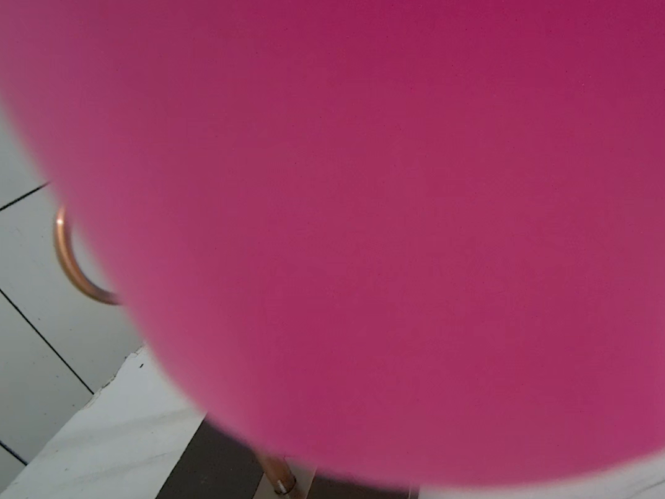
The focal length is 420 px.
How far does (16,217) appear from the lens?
349mm

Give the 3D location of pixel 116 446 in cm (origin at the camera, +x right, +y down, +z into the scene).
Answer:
(-11.3, 10.3, 26.0)

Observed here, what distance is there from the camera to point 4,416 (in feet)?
1.05

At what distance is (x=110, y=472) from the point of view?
246 mm

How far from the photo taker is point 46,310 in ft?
1.18

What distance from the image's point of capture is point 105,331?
0.38m

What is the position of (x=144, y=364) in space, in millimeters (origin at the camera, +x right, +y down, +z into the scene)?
(-117, 73, 312)

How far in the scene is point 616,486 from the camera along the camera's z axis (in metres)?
0.16

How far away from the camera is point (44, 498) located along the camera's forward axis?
0.804 feet

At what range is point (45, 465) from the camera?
0.26m

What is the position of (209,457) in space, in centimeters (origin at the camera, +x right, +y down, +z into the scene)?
(-5.6, 9.3, 21.2)

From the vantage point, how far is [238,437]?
0.22 metres
